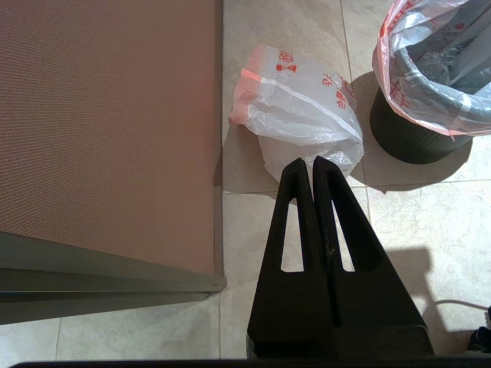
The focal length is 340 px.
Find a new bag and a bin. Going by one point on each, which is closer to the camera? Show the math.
New bag: at (300, 107), depth: about 48.7 cm
Bin: at (409, 138), depth: about 62.9 cm
Comparison: 48.7 < 62.9
Closer: new bag
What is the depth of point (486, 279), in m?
0.653
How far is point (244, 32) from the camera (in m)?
0.888
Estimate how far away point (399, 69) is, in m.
0.480
